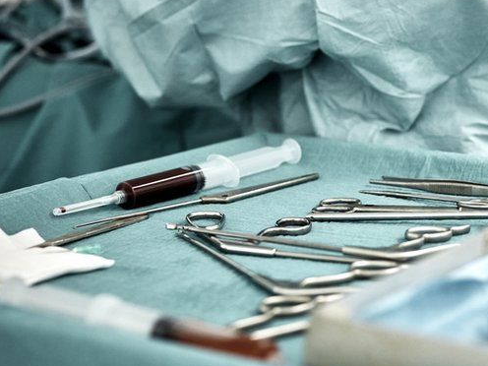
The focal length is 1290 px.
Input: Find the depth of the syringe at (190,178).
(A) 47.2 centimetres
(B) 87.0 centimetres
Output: (B) 87.0 centimetres
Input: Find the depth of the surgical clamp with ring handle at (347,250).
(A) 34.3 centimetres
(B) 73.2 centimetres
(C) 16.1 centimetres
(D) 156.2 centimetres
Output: (B) 73.2 centimetres
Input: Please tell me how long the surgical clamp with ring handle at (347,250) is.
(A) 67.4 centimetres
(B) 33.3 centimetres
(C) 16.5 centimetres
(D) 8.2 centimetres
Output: (C) 16.5 centimetres
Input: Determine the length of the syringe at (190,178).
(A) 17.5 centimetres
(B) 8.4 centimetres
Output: (A) 17.5 centimetres
